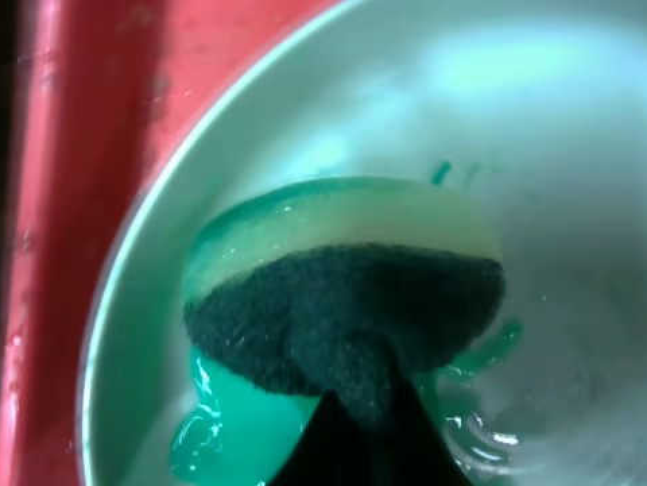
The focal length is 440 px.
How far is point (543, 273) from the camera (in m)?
0.101
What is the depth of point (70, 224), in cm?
8.8
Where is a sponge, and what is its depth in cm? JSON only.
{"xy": [344, 281], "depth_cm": 9.1}
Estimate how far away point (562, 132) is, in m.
0.095
